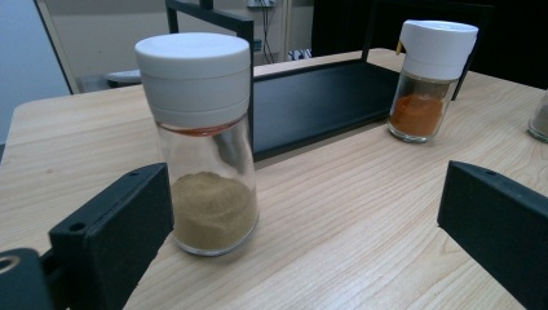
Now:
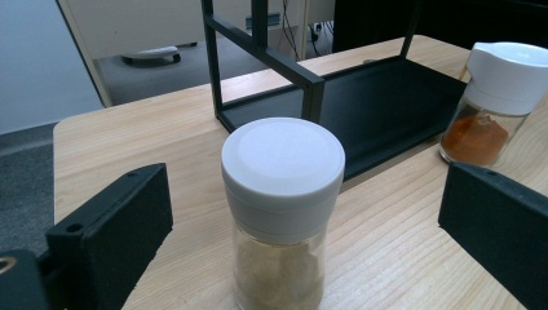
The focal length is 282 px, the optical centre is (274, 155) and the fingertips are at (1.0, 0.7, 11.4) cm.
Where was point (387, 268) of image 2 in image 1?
[326, 213]
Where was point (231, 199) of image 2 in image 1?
[145, 86]
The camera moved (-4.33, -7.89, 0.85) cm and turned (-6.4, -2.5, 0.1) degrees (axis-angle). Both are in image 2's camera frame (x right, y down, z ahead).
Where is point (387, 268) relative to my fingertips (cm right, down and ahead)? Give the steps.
In image 1: (326, 213)
Lens distortion: small
Without the rotation = (326, 213) rotated by (6.4, 2.5, -0.1) degrees = (338, 181)
Disparity in y = 181 - 268 = -87 px
Pixels from centre = 181 - 155 = 26 px
Depth = (focal length · move down - pixels from centre · move ahead) / disparity = (282 · (-7.89) - 26 · 0.85) / (-87) = (-2224.98 - 22.1) / (-87) = -2247.08 / (-87) = 25.8 cm
Right of the camera = (x - centre x) · depth / focal length = (387 - 274) · 25.8 / 282 = 10.3 cm
Down from the camera = (y - centre y) · depth / focal length = (268 - 155) · 25.8 / 282 = 10.3 cm
From the fingertips = (right, down, depth) - fingertips = (10.3, 10.3, 25.8) - (1.0, 0.7, 11.4) = (9.3, 9.6, 14.4) cm
Between the fingers? no
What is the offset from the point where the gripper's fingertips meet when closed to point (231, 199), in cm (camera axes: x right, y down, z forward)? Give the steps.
In image 1: (145, 86)
Lens distortion: small
Without the rotation = (145, 86) rotated by (6.4, 2.5, -0.1) degrees = (155, 53)
Disparity in y = 53 - 199 = -146 px
Pixels from centre = 53 - 155 = -102 px
Depth = (focal length · move down - pixels from centre · move ahead) / disparity = (282 · (-7.89) - (-102) · 0.85) / (-146) = (-2224.98 - (-86.7)) / (-146) = -2138.28 / (-146) = 14.6 cm
Right of the camera = (x - centre x) · depth / focal length = (231 - 274) · 14.6 / 282 = -2.2 cm
Down from the camera = (y - centre y) · depth / focal length = (199 - 155) · 14.6 / 282 = 2.3 cm
From the fingertips = (right, down, depth) - fingertips = (-2.2, 2.3, 14.6) - (1.0, 0.7, 11.4) = (-3.2, 1.6, 3.2) cm
Between the fingers? no
